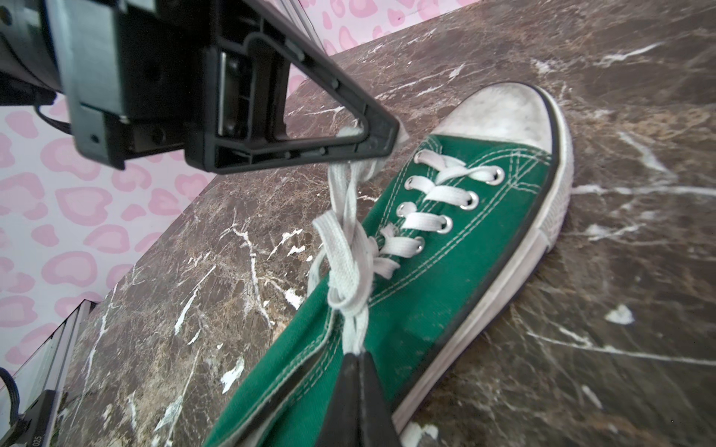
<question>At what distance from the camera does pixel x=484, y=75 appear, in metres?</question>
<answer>0.241 metres or so.</answer>
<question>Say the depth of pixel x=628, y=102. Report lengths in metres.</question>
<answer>Approximately 0.151 metres.</answer>
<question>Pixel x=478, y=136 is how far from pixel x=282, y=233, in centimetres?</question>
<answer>I get 20.1 centimetres.</answer>
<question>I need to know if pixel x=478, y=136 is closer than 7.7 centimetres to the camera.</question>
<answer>nope</answer>
